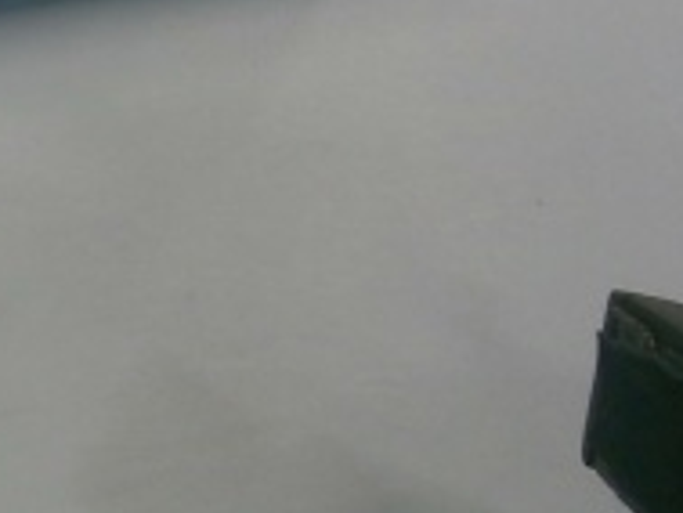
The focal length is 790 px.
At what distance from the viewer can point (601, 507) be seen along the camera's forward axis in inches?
5.35

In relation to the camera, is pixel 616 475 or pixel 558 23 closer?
pixel 616 475

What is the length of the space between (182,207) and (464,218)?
0.183 feet

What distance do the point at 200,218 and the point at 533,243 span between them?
0.213 feet

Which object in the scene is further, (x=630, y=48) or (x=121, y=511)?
(x=630, y=48)

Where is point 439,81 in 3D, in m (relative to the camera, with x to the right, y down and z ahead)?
(0.020, -0.039, 0.183)

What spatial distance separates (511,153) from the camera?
0.174 meters

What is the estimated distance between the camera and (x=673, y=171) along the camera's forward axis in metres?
0.180

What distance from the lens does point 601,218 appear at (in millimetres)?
170

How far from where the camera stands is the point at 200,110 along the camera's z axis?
16.5 centimetres

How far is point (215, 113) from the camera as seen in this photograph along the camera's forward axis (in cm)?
16.6

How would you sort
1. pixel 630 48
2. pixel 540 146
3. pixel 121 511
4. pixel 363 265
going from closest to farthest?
pixel 121 511
pixel 363 265
pixel 540 146
pixel 630 48

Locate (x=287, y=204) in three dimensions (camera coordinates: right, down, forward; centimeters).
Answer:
(-1.1, -1.0, 15.6)

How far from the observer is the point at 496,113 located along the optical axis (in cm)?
18.0

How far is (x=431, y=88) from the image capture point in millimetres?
181

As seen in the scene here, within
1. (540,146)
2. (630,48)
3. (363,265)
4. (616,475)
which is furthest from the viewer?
(630,48)

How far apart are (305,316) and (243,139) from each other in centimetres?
4.2

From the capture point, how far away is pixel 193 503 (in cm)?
12.2

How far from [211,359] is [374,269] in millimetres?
36

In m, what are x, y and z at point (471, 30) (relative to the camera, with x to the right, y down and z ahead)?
(0.029, -0.052, 0.193)

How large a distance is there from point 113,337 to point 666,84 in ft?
0.452

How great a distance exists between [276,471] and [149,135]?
0.074 m

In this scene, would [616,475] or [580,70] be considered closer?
[616,475]
